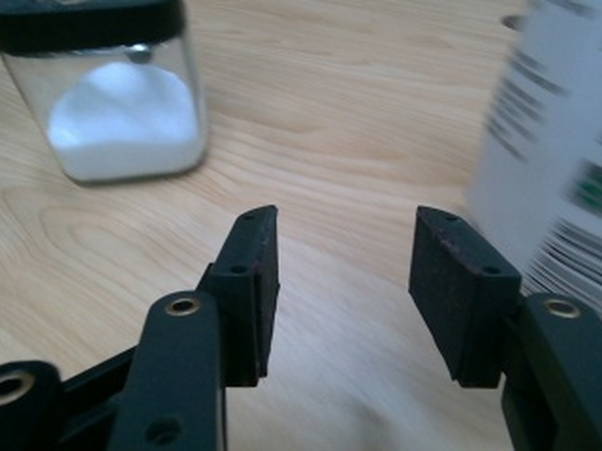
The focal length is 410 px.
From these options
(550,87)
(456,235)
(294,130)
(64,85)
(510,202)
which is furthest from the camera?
(294,130)

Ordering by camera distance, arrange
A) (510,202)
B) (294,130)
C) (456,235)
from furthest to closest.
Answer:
(294,130), (510,202), (456,235)

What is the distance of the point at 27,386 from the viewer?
0.06 meters

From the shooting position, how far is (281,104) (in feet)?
0.85

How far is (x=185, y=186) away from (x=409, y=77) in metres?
0.18

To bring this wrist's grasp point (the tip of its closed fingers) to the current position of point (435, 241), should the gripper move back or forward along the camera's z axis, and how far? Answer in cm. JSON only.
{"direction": "back", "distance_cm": 2.2}

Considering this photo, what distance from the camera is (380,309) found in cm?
15.2

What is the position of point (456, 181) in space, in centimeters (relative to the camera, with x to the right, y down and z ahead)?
(7.8, -2.2, 20.4)

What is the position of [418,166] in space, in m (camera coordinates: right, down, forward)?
(0.062, -0.031, 0.213)

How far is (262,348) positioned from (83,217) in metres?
0.14

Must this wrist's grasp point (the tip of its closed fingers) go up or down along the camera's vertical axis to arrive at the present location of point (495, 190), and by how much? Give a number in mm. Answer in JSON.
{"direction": "up", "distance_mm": 18}

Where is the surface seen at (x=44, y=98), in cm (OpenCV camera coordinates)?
(-10.5, -5.2, 16.8)

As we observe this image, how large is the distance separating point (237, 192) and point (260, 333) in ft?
0.42

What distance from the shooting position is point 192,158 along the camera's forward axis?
8.07 inches

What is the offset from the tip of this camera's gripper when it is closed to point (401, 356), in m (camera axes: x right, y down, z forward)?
(0.023, 0.038, 0.026)

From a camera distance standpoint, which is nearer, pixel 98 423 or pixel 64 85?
pixel 98 423

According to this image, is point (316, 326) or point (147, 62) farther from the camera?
point (147, 62)

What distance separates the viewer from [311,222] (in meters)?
0.18

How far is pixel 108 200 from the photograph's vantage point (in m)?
0.20

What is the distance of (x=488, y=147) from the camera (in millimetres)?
139

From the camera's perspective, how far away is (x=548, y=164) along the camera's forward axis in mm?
116

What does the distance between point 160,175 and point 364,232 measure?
107mm

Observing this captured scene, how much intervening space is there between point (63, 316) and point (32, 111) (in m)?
0.09

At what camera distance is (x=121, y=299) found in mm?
157

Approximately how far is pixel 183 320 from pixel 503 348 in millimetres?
57

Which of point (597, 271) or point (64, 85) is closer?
point (597, 271)

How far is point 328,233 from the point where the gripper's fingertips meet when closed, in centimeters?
6.7
